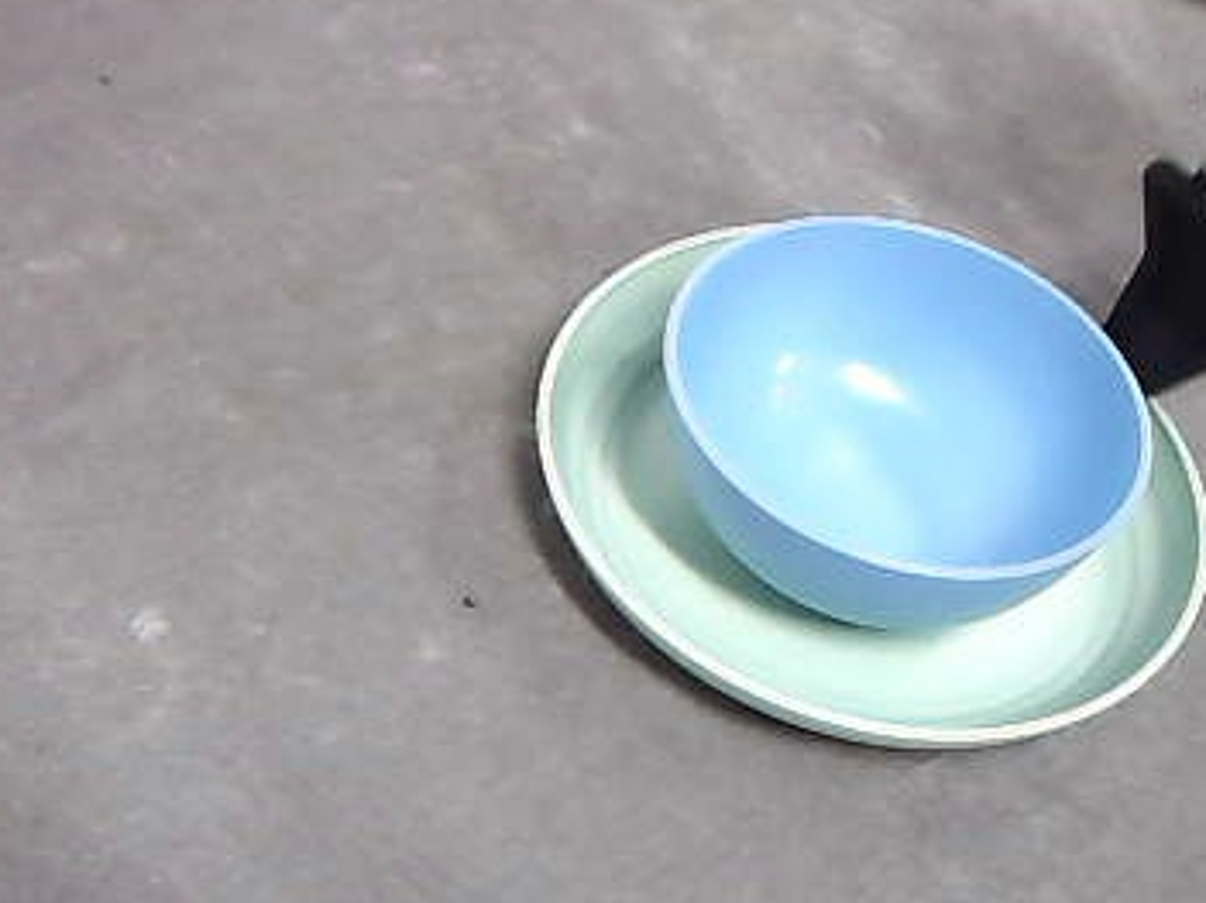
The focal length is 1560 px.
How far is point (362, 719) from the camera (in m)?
0.391
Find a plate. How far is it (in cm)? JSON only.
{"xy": [1008, 678], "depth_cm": 43.2}
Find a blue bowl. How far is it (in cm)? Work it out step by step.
Location: (915, 430)
Opposite edges: (678, 424), (1145, 424)
Span in the image = 1145 - 678 = 467 px
True span ≈ 13.1 cm
Distance = focal length · true span / span in the image = 1560 · 13.1 / 467 = 43.8 cm
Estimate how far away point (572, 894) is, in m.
0.374
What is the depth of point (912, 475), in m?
0.471
